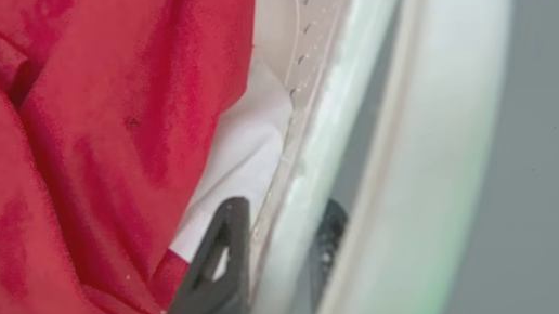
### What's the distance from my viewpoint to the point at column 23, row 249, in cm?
18.2cm or so.

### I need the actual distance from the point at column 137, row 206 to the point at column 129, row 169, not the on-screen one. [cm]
About 1.5cm apart.

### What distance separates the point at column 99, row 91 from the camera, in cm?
The point at column 99, row 91 sits about 20.1cm away.

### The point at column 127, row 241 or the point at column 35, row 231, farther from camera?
The point at column 127, row 241 is the more distant one.

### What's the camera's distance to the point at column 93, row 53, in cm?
Roughly 20.2cm.

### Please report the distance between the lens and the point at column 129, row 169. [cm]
It's 21.2cm away.

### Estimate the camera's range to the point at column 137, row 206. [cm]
About 21.5cm from the camera.

